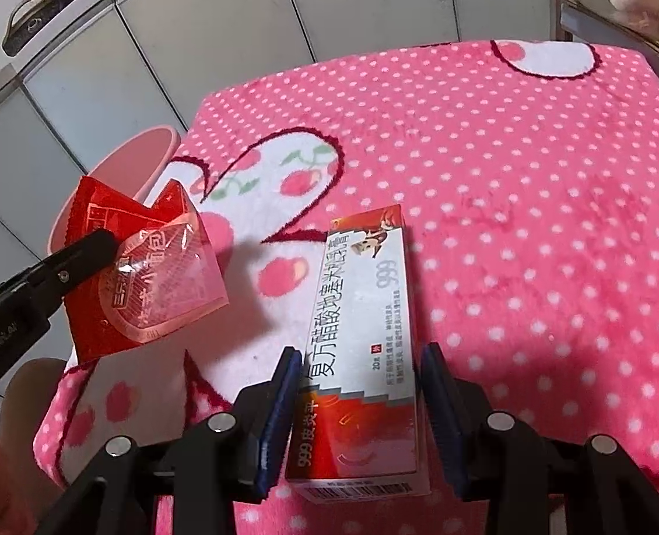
The z-distance from the camera to the surface at <311, 288> is 20.0 centimetres.
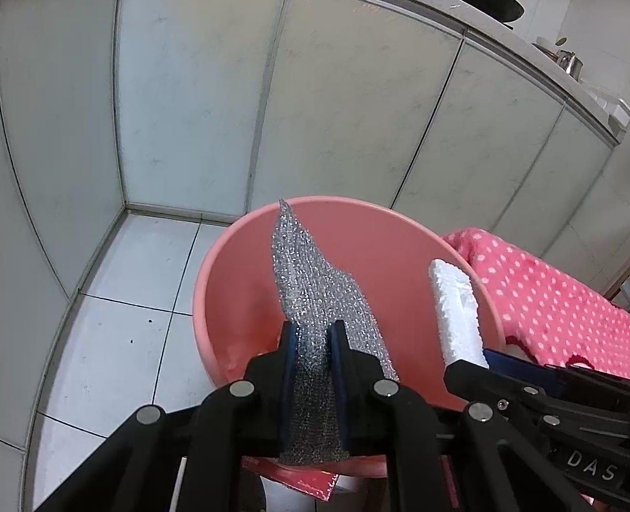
The z-distance from the camera to the surface at <170, 140> is 66.5 centimetres.
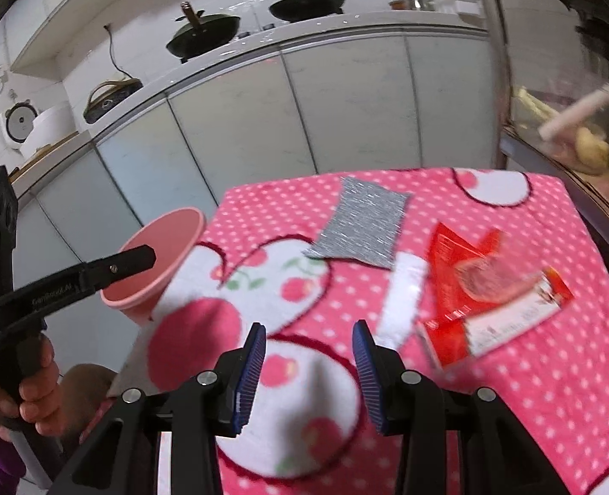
The z-distance from the camera to the surface at <359, 135> is 82.1 centimetres.
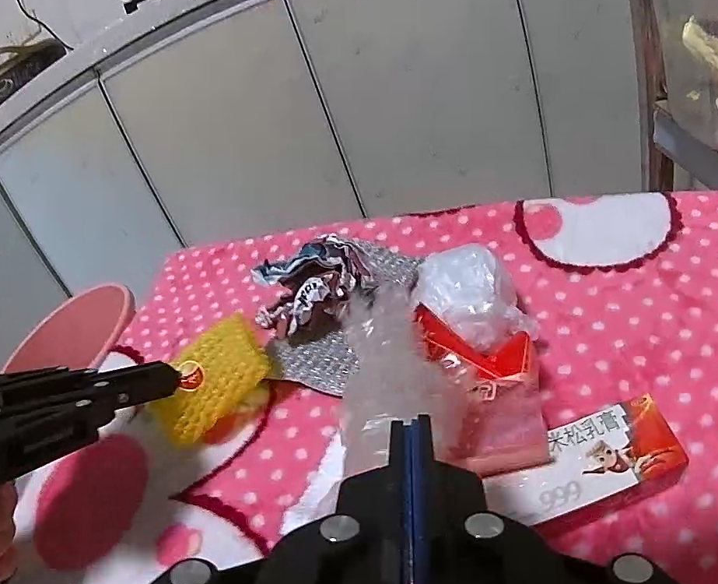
The z-distance from the camera to the surface at <637, 422> is 16.6 centimetres.
